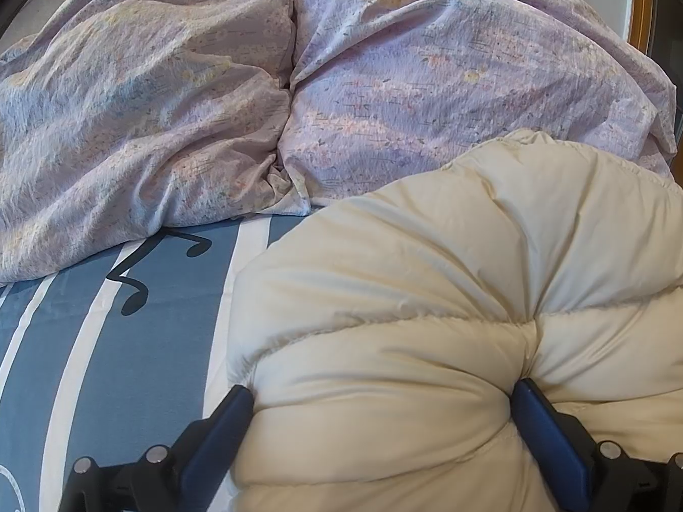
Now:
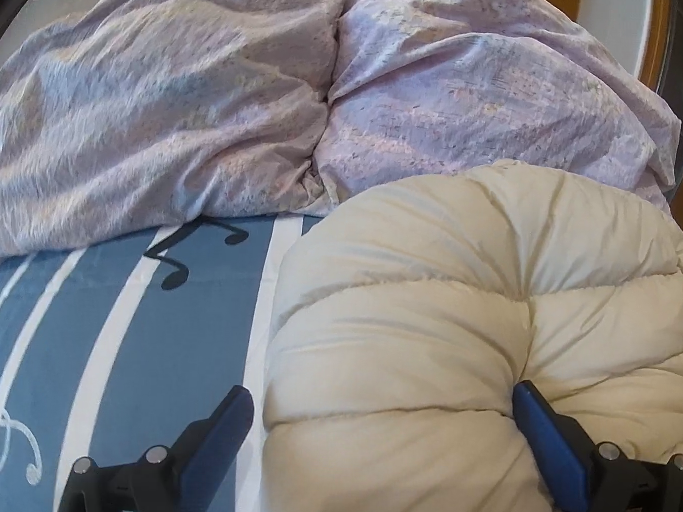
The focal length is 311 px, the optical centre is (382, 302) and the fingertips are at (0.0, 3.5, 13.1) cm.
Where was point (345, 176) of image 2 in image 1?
[312, 166]
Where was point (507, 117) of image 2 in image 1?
[492, 83]
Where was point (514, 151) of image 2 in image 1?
[503, 121]
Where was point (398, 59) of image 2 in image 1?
[361, 30]
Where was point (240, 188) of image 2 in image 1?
[197, 193]
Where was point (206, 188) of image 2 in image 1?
[163, 198]
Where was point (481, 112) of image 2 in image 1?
[461, 80]
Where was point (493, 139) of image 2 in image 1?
[478, 109]
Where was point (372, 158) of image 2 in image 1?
[341, 143]
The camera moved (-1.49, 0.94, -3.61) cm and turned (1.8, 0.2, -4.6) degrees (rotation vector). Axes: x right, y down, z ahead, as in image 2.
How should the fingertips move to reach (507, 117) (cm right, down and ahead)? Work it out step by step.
In image 1: (492, 83)
Lens distortion: too large to triangulate
Depth by eye ≈ 23.7 cm
Right of the camera ≈ 11.8 cm
Down from the camera ≈ -17.4 cm
Offset = (right, down, depth) - fingertips = (11.8, -17.4, 23.7) - (0.0, 3.5, 13.1) = (11.8, -20.9, 10.6) cm
Between the fingers? no
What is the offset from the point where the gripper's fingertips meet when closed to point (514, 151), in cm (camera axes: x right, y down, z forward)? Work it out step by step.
In image 1: (503, 121)
Lens distortion: too large to triangulate
Depth by eye ≈ 25.6 cm
Right of the camera ≈ 12.8 cm
Down from the camera ≈ -14.6 cm
Offset = (right, down, depth) - fingertips = (12.8, -14.6, 25.6) - (0.0, 3.5, 13.1) = (12.8, -18.1, 12.5) cm
Between the fingers? no
